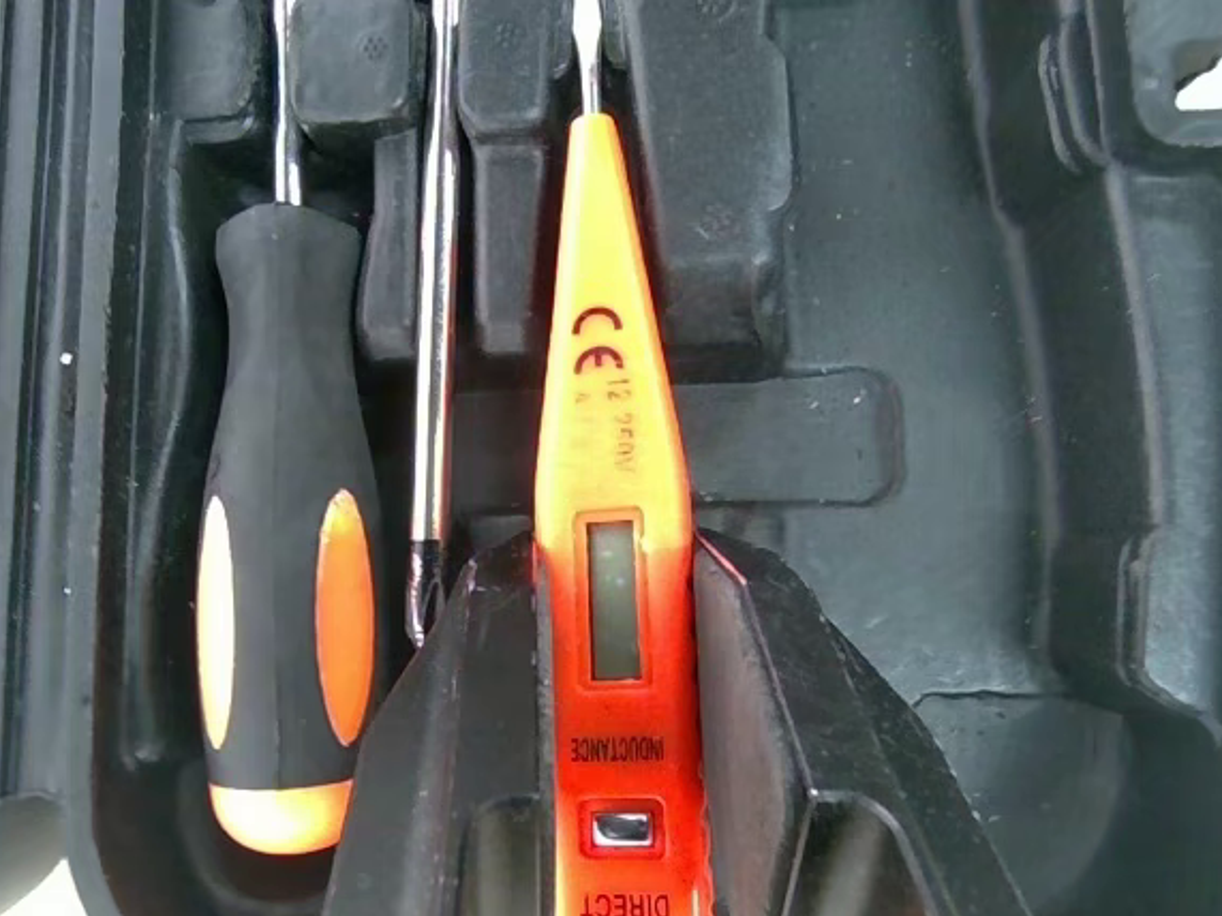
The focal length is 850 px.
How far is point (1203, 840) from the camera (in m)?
0.09
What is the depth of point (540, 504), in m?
0.09
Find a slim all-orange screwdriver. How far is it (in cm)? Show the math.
Pixel: (611, 536)
Opposite edges: (536, 505), (688, 500)
Apparent span = √((688 − 536)² + (505 − 500)²) = 152 px
Actual span ≈ 1.6 cm
Depth = focal length × actual span / apparent span = 850 × 1.6 / 152 = 8.9 cm
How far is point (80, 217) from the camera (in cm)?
11.0
